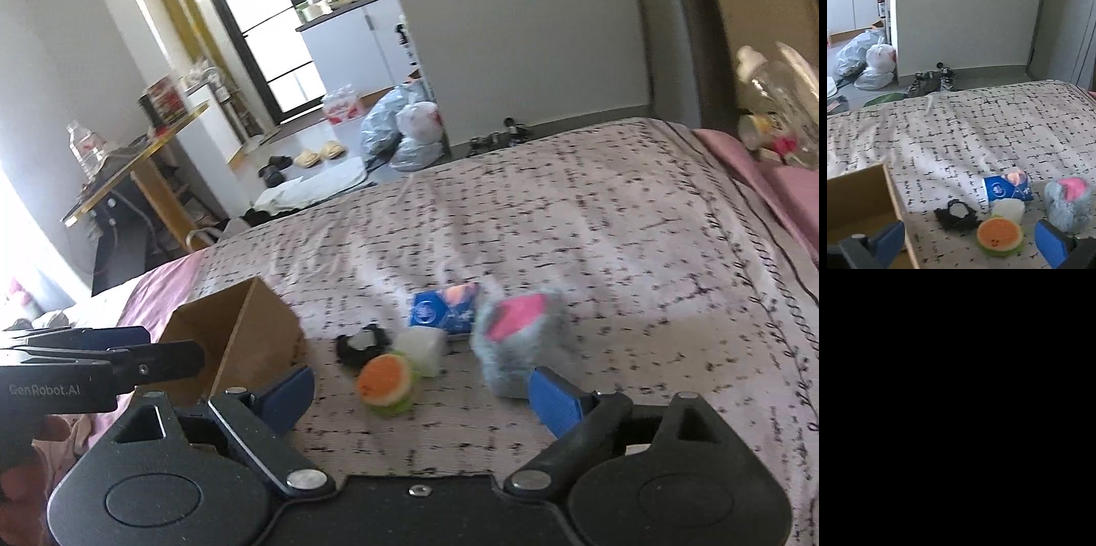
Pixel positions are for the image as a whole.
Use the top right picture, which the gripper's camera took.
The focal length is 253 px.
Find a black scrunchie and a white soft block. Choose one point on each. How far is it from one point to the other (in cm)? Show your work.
Black scrunchie: pixel (956, 214), depth: about 35.6 cm
White soft block: pixel (1009, 210), depth: about 35.1 cm
Difference across the image: about 7.5 cm
Depth difference = 35.6 - 35.1 = 0.5 cm
Total distance = sqrt(difference across the image^2 + depth difference^2) = sqrt(7.5^2 + 0.5^2) = 7.5 cm
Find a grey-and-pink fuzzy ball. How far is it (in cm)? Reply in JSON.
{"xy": [1068, 203], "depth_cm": 32.6}
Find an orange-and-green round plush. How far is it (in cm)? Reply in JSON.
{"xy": [999, 236], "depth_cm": 31.4}
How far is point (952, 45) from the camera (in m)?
1.463
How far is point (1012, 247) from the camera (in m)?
0.305
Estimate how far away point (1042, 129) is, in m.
0.540
